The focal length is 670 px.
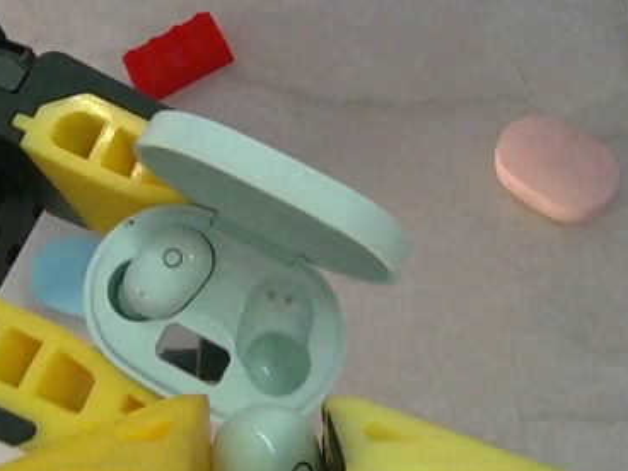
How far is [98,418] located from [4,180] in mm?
79

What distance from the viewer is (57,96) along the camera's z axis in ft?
0.495

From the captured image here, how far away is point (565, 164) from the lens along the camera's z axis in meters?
0.335

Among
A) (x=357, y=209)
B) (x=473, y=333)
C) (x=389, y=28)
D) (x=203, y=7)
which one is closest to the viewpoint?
(x=357, y=209)

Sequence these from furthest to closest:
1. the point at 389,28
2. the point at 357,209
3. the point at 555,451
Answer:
the point at 389,28 > the point at 555,451 > the point at 357,209

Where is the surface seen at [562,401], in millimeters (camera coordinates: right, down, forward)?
(113, 75, 324)

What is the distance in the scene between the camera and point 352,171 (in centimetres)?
38.0

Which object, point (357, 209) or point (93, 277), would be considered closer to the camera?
point (357, 209)

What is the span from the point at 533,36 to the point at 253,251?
0.304 meters

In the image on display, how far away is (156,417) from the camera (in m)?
0.083

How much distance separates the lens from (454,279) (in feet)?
1.150

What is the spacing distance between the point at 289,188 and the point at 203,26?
317 mm

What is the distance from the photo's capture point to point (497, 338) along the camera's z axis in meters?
0.337

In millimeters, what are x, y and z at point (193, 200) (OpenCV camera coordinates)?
(-27, -8, 149)

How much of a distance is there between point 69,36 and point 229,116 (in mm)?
144

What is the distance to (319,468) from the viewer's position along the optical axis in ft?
0.296

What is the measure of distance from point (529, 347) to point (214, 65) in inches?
9.58

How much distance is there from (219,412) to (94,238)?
0.264m

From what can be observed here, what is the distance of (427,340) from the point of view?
1.123 ft

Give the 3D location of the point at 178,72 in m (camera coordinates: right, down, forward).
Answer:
(-0.084, -0.101, 0.405)

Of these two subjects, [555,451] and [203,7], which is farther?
[203,7]

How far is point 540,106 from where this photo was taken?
1.232 feet

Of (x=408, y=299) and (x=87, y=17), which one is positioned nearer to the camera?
(x=408, y=299)
